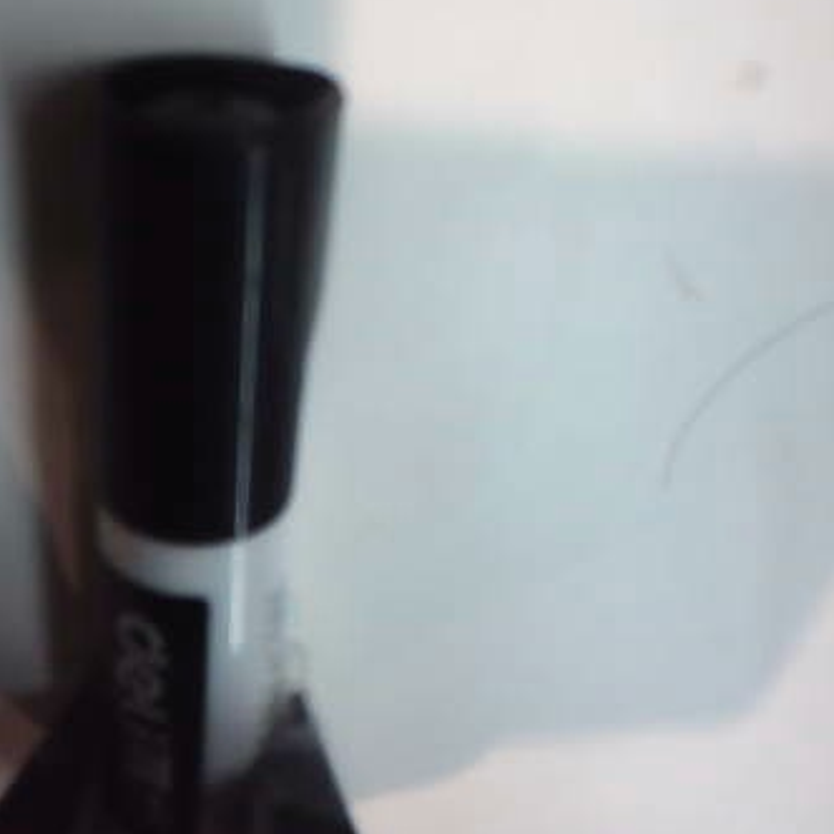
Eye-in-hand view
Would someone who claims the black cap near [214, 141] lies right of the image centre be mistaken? yes
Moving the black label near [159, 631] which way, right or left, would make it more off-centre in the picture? left
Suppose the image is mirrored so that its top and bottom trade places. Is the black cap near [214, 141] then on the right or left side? left
